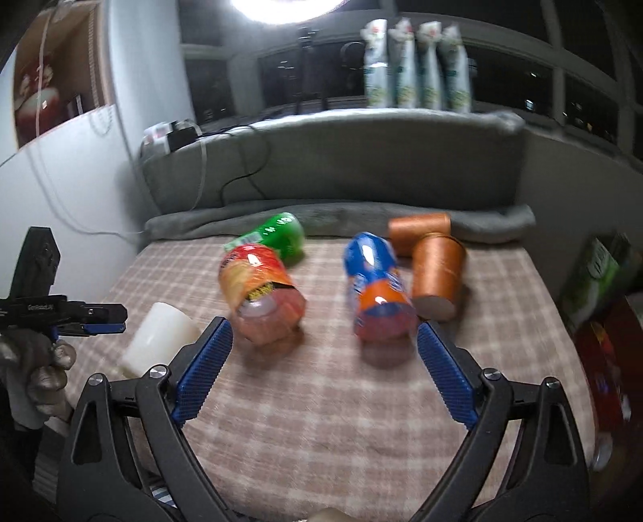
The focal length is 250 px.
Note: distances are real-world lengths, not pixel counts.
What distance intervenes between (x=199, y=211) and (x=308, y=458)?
1.632ft

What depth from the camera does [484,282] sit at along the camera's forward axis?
28.5 centimetres

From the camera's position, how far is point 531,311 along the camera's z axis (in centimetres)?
22.5

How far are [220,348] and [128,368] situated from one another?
181 mm

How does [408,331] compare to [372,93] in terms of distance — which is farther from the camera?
[372,93]

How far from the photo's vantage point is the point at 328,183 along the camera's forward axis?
422 millimetres

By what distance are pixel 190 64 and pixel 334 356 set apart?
1.089m

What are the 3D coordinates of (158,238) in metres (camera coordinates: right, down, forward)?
(-0.407, -0.039, 0.518)

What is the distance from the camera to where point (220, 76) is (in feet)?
2.797

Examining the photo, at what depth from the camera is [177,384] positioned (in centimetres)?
6.5

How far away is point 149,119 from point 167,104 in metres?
0.096

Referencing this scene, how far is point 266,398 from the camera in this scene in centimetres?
21.0

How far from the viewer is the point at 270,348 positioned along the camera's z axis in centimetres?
26.2

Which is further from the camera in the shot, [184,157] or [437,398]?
[184,157]

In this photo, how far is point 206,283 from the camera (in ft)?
1.219

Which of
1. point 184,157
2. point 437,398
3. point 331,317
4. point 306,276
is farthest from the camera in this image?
point 184,157

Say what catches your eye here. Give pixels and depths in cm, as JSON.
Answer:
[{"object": "cup", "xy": [158, 339], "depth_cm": 20.6}]

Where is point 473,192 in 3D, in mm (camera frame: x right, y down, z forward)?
(263, -107, 365)
